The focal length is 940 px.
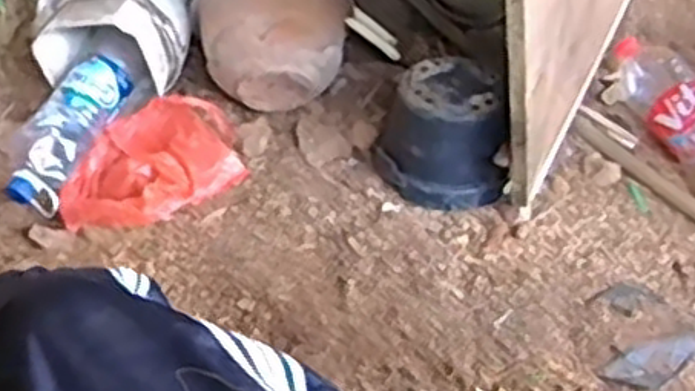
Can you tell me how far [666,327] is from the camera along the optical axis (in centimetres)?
103.3

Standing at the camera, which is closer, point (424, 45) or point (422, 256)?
point (422, 256)

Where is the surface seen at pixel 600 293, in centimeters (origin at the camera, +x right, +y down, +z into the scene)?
(28.7, 11.1, 107.2)

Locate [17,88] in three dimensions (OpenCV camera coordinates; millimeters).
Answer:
(-466, -152, 1328)

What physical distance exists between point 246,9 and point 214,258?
317 mm

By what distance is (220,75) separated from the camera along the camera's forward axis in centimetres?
126.1

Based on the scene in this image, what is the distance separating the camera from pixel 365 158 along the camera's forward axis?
124.1cm

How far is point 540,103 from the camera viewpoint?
107.9cm

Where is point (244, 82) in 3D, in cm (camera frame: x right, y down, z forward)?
(-13.6, -15.0, 124.6)

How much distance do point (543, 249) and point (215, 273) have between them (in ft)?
1.289

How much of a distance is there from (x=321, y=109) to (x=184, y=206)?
248mm

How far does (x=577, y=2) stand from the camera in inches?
45.68

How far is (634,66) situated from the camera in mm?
1341

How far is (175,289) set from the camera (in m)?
1.098

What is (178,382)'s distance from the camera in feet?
1.749

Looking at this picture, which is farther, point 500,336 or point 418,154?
point 418,154

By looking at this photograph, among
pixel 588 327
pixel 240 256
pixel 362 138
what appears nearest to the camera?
pixel 588 327

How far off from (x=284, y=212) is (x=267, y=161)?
0.328 ft

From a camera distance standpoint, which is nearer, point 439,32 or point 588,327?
point 588,327

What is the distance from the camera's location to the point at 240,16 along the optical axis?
119.4cm

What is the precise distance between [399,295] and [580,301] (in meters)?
0.204

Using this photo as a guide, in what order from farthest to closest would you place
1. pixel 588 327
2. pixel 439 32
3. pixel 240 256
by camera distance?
1. pixel 439 32
2. pixel 240 256
3. pixel 588 327

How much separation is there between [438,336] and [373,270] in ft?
0.388
